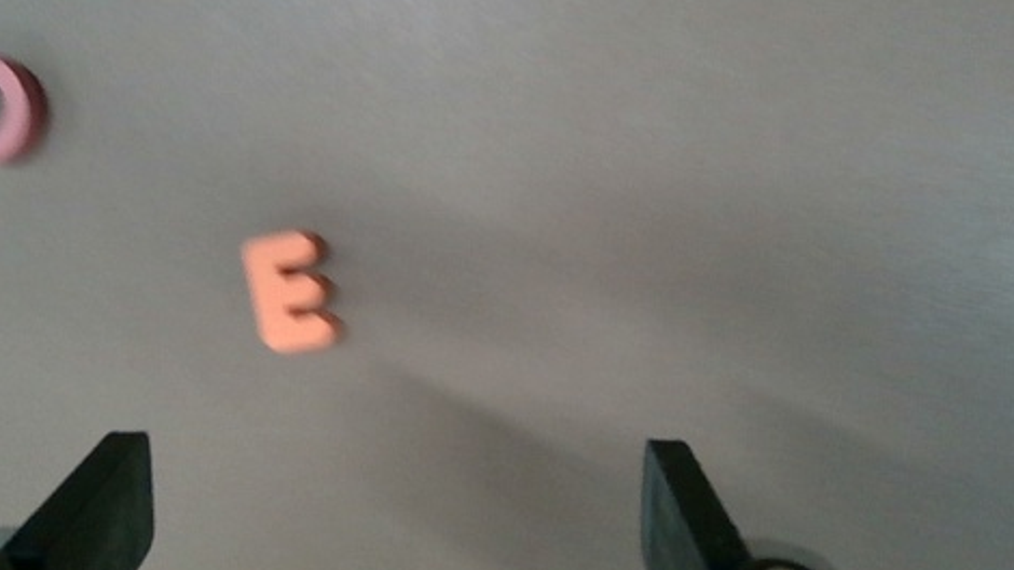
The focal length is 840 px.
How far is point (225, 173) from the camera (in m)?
0.243
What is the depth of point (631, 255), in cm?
22.1
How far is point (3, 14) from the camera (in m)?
0.255
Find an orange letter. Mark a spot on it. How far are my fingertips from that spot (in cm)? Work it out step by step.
Where the fingertips would meet: at (398, 478), depth ~ 16.4 cm
Orange letter: at (288, 294), depth ~ 23.3 cm
Ahead = object depth - fingertip depth = 23.3 - 16.4 = 6.9 cm
Right of the fingertips ~ -3.5 cm
Down from the fingertips ~ -2.5 cm
Straight-line distance = sqrt(ahead**2 + right**2 + down**2) = sqrt(6.9**2 + (-3.5)**2 + (-2.5)**2) = 8.1 cm
